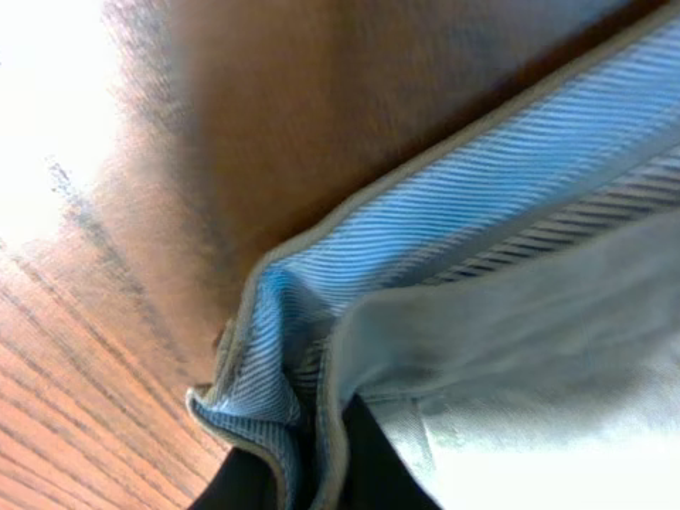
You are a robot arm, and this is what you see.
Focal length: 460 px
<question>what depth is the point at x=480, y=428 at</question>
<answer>roughly 11.2 cm</answer>
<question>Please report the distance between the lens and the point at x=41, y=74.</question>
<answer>roughly 4.9 cm</answer>
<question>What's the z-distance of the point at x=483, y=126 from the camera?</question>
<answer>roughly 6.4 cm</answer>
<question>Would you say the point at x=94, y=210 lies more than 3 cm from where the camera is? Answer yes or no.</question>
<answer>yes</answer>
